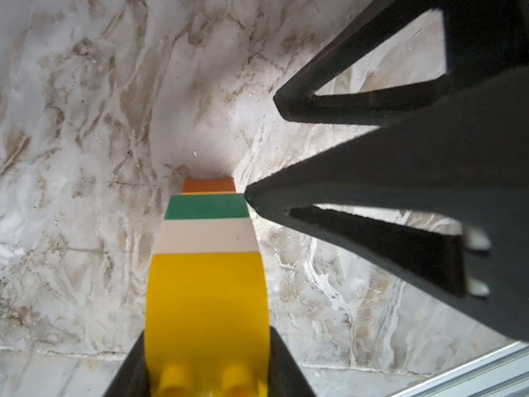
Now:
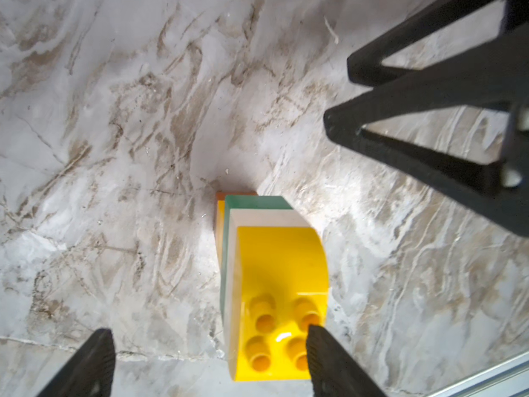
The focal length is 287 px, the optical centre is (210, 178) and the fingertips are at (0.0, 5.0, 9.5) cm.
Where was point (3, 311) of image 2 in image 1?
out of view
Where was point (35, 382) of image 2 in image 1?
[19, 385]
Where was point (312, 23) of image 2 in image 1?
out of view
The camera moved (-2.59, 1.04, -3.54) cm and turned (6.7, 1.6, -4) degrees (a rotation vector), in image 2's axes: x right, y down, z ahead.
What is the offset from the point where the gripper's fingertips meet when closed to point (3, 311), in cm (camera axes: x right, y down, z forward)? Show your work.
In image 1: out of view, so can't triangulate
Depth by eye ≈ 23.9 cm
Right of the camera ≈ -17.3 cm
Down from the camera ≈ 10.3 cm
From the fingertips = (right, down, depth) - fingertips = (-17.3, 10.3, 23.9) - (0.0, 5.0, 9.5) = (-17.3, 5.3, 14.4) cm
Would the fingertips close on that exact spot? no
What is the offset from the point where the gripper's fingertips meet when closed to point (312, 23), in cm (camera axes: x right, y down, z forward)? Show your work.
In image 1: out of view, so can't triangulate
Depth by eye ≈ 18.8 cm
Right of the camera ≈ 6.7 cm
Down from the camera ≈ -9.5 cm
From the fingertips = (right, down, depth) - fingertips = (6.7, -9.5, 18.8) - (0.0, 5.0, 9.5) = (6.7, -14.5, 9.3) cm
Would the fingertips close on that exact spot? no
